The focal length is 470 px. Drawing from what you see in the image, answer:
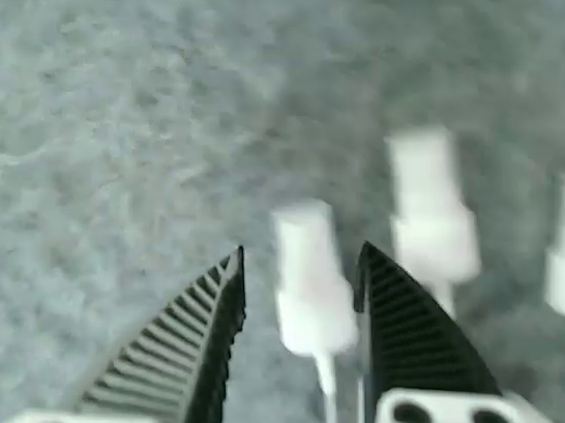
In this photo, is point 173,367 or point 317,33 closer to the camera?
point 173,367

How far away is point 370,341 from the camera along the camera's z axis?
0.315 ft

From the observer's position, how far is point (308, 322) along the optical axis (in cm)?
13.0

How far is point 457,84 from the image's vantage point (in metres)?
0.140

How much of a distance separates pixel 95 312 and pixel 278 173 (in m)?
0.076

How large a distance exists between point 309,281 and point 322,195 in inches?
1.18

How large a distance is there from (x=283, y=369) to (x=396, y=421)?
0.087m

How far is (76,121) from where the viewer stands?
145 mm

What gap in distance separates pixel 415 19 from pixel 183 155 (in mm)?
80

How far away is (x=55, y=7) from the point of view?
5.50 inches

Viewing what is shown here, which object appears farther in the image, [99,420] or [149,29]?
[149,29]

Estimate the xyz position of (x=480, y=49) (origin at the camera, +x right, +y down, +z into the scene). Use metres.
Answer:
(0.059, -0.048, 0.138)

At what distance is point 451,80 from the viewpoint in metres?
0.140

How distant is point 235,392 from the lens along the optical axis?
6.26 inches

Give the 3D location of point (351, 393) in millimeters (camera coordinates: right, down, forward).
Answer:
(23, 61, 157)

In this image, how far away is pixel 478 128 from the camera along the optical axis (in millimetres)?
142

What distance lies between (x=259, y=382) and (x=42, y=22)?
0.131 meters

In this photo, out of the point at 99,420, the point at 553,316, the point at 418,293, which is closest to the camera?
the point at 99,420

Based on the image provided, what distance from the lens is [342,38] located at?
0.138 m

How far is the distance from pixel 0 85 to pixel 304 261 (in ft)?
0.348

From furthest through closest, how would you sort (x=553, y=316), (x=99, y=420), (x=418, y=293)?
(x=553, y=316) → (x=418, y=293) → (x=99, y=420)

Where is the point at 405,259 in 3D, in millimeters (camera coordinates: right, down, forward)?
(36, 14, 138)
